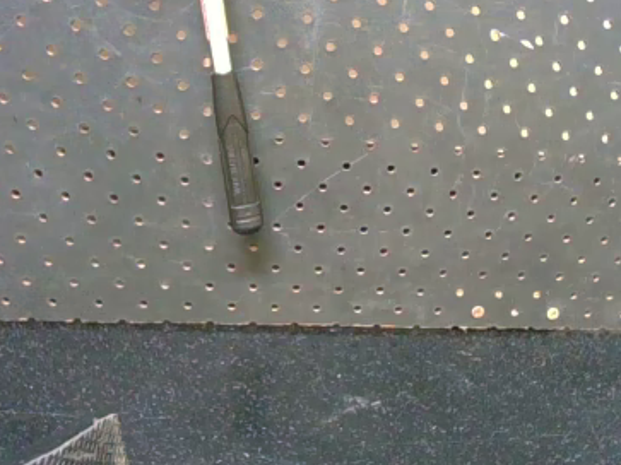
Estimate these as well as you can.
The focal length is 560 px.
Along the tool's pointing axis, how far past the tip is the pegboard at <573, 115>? 9.9 inches from the fingertips.
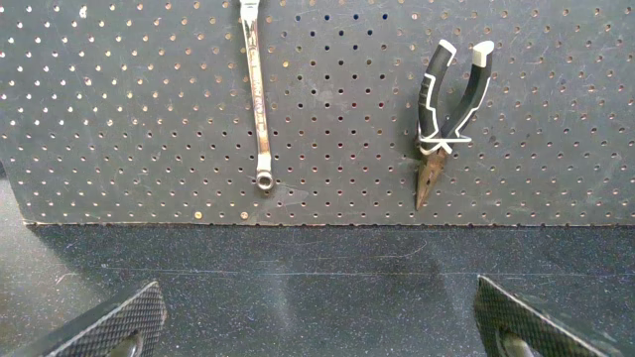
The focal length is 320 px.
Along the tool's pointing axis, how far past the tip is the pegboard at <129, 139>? 9.3 inches from the fingertips.
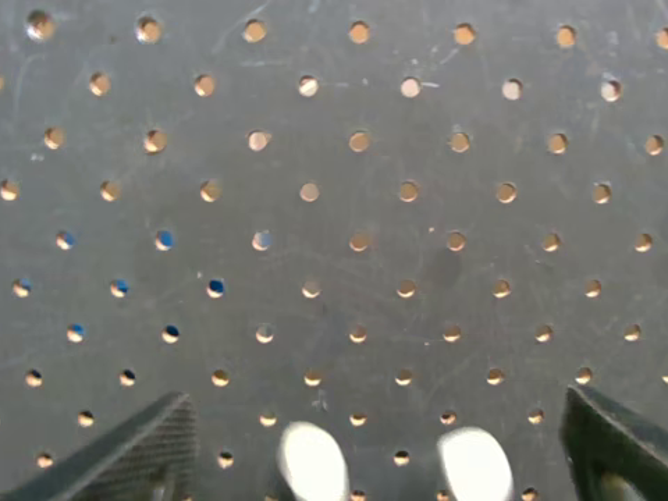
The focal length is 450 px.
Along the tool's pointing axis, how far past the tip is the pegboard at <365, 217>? 1.6 inches from the fingertips.
